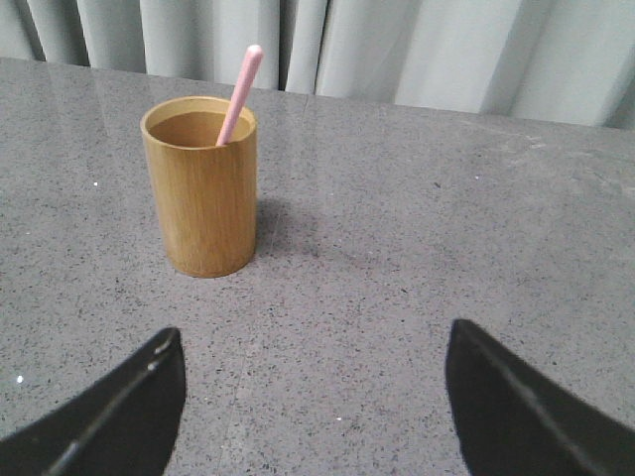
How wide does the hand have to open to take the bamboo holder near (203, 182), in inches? 3.0 inches or so.
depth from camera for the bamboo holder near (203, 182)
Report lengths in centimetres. I'd say 34.6 centimetres.
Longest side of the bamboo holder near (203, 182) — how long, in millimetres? Roughly 146 millimetres at its longest.
